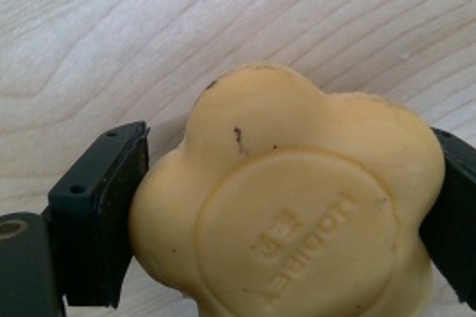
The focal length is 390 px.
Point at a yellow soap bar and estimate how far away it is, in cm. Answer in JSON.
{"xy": [281, 206], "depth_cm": 6.0}
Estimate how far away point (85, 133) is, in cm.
11.6
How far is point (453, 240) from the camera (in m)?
0.071
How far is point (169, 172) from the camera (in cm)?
6.7
